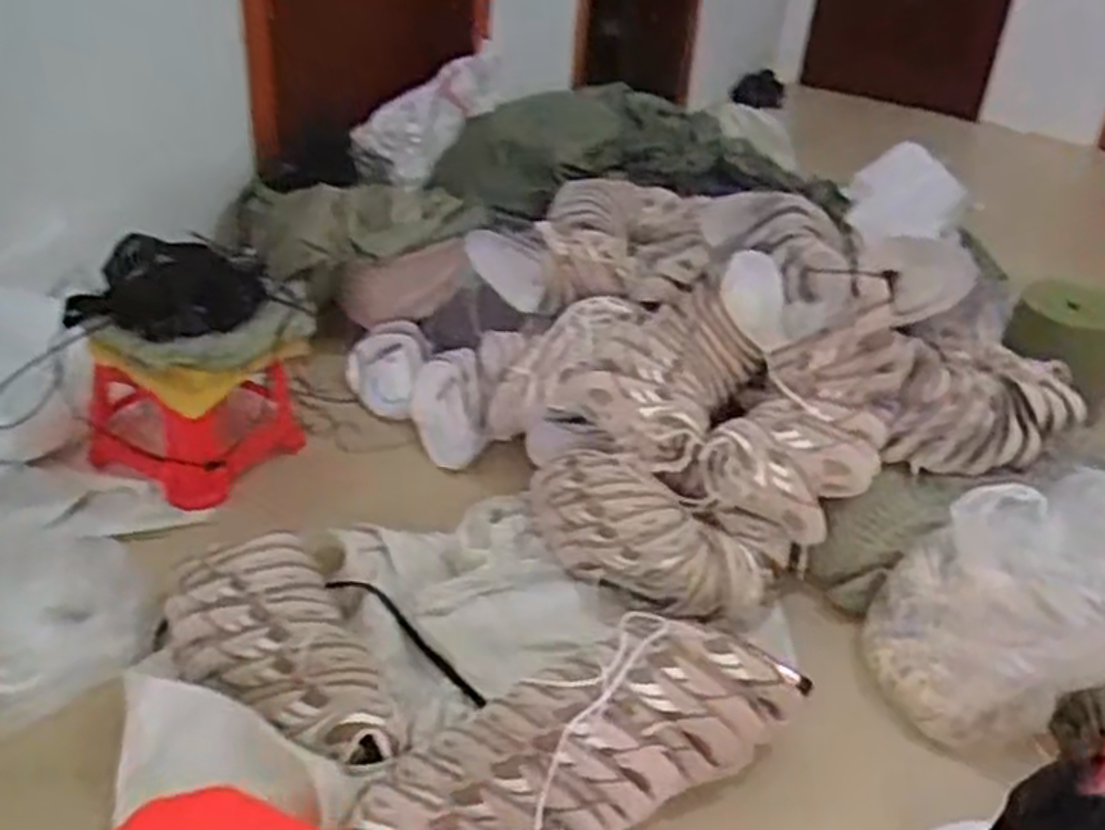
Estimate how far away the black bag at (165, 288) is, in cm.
171.5
